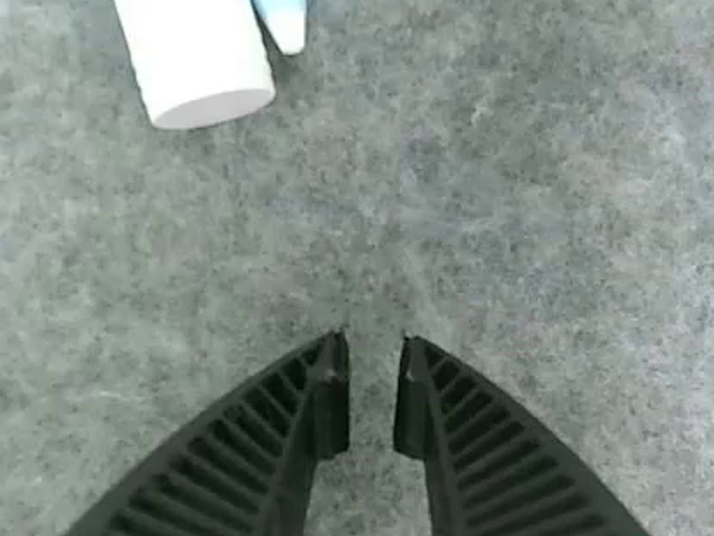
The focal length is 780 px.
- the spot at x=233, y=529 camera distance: 9 centimetres.
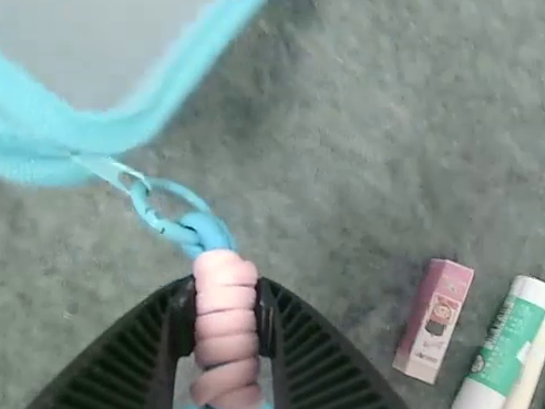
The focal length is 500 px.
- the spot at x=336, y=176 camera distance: 25 centimetres.
